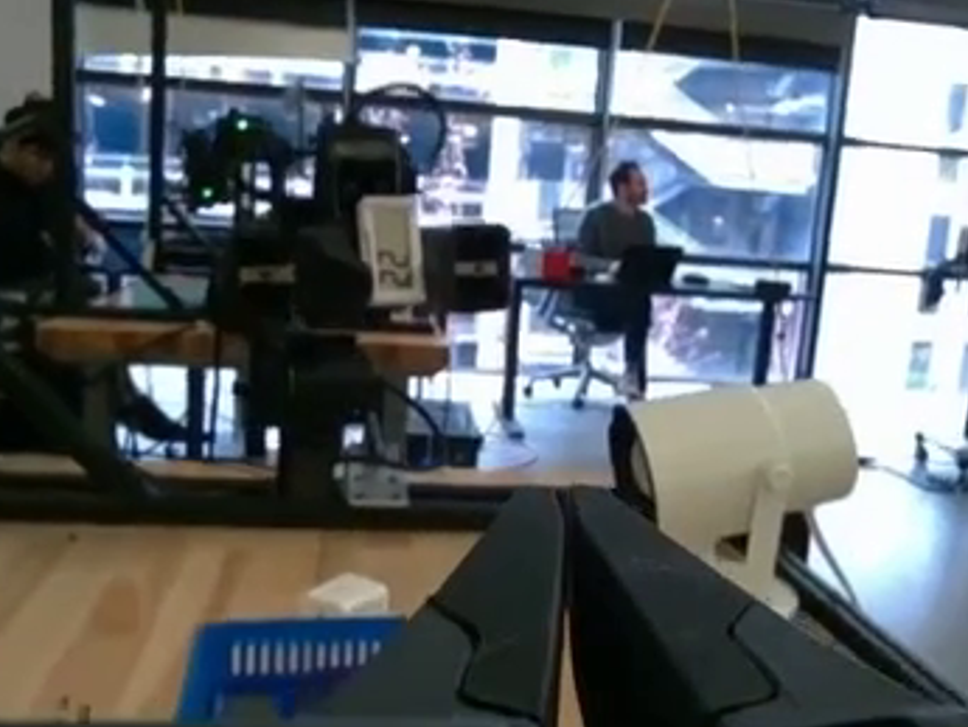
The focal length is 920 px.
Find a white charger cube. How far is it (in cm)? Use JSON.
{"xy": [349, 596], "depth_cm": 57.1}
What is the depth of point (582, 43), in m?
4.244
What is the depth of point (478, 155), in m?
4.306
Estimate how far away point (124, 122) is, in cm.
356.3
